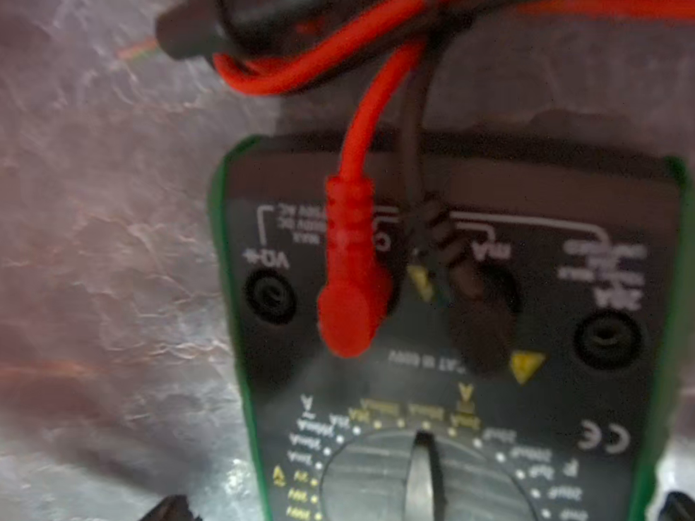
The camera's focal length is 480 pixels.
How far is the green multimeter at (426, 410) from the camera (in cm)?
9.0
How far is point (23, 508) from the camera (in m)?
0.185
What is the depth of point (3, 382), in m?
0.156
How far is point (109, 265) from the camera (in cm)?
12.4
